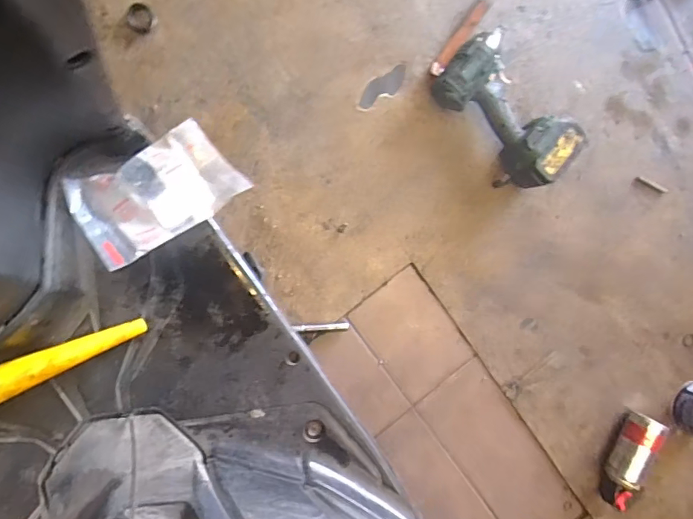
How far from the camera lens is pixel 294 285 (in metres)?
0.754

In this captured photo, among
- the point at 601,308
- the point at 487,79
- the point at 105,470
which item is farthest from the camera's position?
the point at 601,308

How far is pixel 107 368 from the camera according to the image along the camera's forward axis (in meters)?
0.441

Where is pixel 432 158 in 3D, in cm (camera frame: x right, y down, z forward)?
(14.6, -17.2, 80.9)

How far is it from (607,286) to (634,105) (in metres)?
0.358

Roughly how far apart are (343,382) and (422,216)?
0.308 meters

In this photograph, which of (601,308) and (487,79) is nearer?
(487,79)

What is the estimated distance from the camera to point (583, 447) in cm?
89.1

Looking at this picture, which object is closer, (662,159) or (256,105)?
(256,105)

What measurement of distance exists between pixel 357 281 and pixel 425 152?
24.9 cm

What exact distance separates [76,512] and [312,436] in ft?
0.720

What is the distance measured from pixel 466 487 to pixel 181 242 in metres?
0.682

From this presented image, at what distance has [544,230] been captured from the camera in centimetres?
86.8

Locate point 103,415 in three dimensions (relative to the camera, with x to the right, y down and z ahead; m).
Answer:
(-0.224, 0.144, 0.439)

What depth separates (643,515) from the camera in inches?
37.78

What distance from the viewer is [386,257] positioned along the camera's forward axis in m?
0.786

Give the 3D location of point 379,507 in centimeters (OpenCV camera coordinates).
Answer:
(3.1, 23.1, 44.4)

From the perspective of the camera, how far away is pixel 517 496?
34.47 inches

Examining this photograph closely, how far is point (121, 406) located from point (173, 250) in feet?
0.499

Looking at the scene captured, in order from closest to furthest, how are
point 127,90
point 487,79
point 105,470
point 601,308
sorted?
point 105,470
point 127,90
point 487,79
point 601,308

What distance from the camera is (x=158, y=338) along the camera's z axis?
1.473 ft

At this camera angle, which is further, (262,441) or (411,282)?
(411,282)

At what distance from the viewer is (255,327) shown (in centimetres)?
45.9
